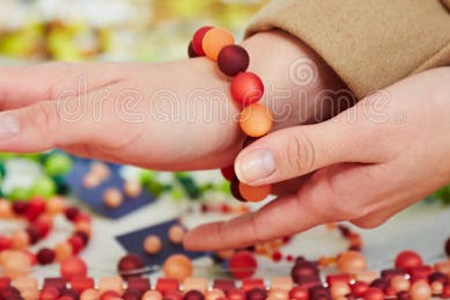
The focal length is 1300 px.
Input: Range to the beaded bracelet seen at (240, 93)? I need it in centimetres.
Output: About 49.8 cm.
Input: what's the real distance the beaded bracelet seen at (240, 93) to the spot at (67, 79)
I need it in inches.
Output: About 2.6 in.
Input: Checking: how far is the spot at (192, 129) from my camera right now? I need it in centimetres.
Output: About 50.2 cm.
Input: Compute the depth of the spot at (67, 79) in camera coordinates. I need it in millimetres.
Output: About 502 mm.
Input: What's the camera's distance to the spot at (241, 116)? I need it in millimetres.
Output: About 498 mm.
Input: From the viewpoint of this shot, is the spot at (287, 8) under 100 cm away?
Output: Yes.
